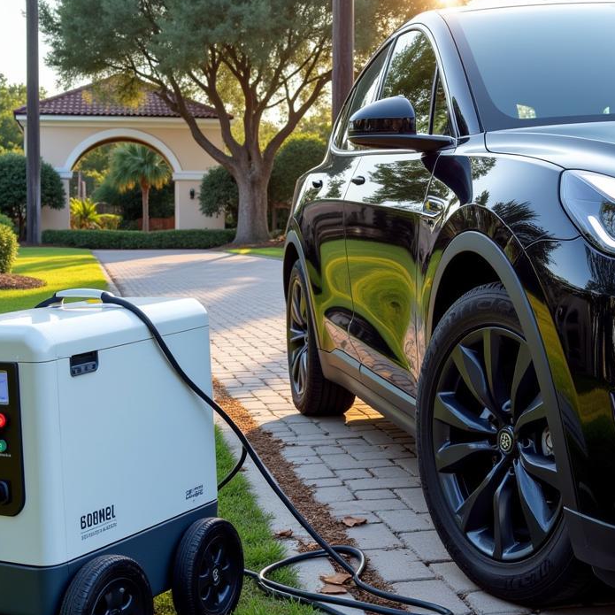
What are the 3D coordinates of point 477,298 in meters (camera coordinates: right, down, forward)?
(0.51, -0.03, 2.95)

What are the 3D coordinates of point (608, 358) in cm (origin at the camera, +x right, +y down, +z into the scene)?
(72, 12, 233)

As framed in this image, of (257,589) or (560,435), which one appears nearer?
(560,435)

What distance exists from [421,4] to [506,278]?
97.6 feet

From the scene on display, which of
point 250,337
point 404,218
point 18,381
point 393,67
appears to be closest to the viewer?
point 18,381

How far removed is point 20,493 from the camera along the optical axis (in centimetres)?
239

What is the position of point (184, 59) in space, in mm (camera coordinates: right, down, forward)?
(-3655, -7365, 29079)

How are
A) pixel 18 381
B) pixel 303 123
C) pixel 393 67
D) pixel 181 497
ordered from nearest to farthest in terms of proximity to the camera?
pixel 18 381 → pixel 181 497 → pixel 393 67 → pixel 303 123

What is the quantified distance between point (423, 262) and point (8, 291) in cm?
1121

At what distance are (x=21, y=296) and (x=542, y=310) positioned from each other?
11280 millimetres

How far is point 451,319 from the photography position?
10.2 ft

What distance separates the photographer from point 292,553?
350 cm

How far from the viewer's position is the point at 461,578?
324 centimetres

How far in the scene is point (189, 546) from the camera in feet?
9.15

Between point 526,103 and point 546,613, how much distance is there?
1703 millimetres

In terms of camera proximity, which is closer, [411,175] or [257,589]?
[257,589]

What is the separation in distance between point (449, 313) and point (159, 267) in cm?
1911

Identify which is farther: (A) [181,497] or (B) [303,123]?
(B) [303,123]

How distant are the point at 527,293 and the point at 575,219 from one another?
243mm

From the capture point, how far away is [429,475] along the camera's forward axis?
3265 millimetres

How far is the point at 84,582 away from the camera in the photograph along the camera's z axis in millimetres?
2402

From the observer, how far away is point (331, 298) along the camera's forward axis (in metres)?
4.89

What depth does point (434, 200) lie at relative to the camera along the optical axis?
3.43 m
